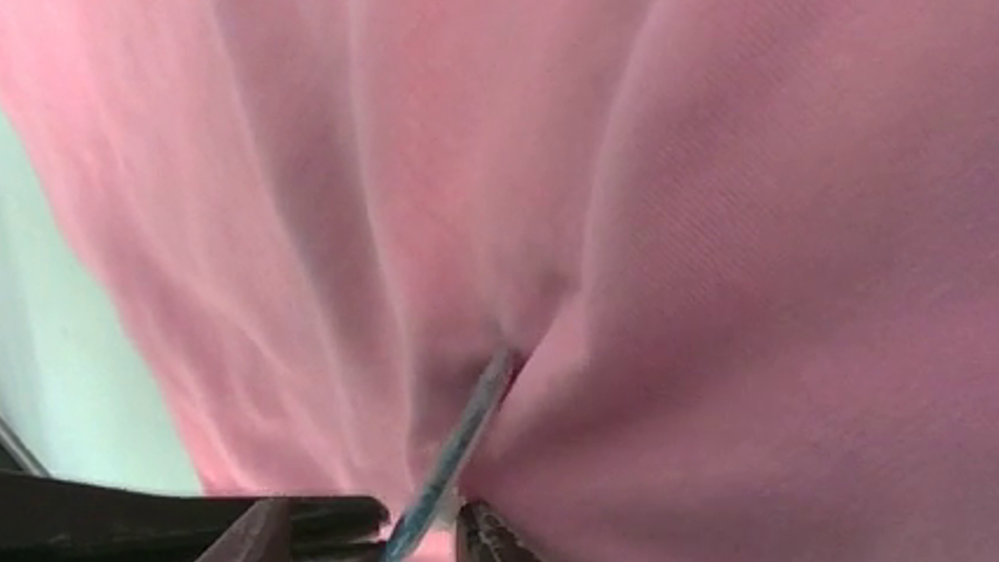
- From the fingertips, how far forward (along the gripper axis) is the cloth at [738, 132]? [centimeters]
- Still 1.4cm.
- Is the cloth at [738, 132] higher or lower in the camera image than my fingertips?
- The cloth at [738, 132] is higher in the camera image.
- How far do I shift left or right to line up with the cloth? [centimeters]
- From here, 4.4cm to the right.
